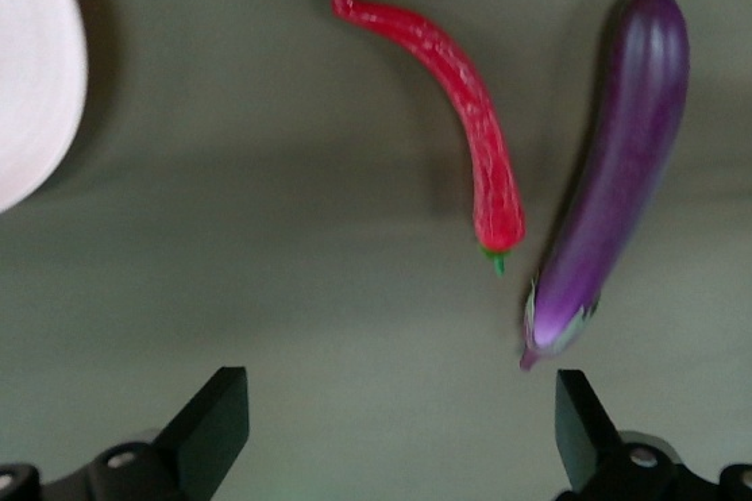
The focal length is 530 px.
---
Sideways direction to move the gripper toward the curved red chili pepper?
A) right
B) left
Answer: A)
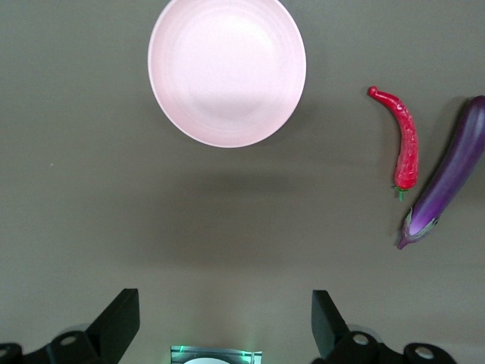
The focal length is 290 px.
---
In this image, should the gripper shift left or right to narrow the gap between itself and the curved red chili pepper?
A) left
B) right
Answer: B)
